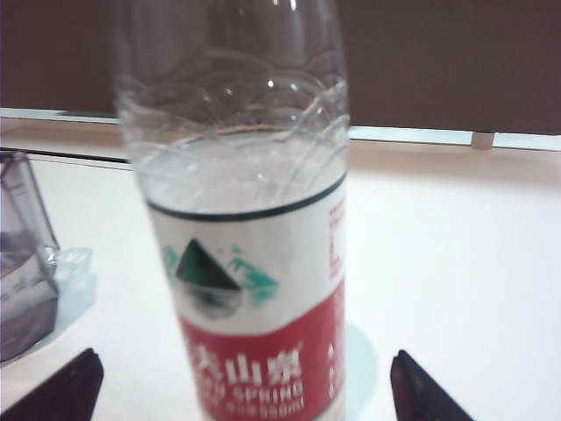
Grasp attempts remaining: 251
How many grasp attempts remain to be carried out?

There are 251 grasp attempts remaining.

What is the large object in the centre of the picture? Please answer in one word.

Bottle

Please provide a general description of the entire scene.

A clear plastic bottle with a red and white label stands on a white surface, with part of a transparent container visible at the left edge. Two dark gripper tips appear at the bottom of the picture, and a dark brown panel lies in the background.

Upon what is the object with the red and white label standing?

The bottle is standing on a white surface.

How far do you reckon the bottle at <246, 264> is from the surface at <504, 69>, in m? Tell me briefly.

roughly 0.415 m

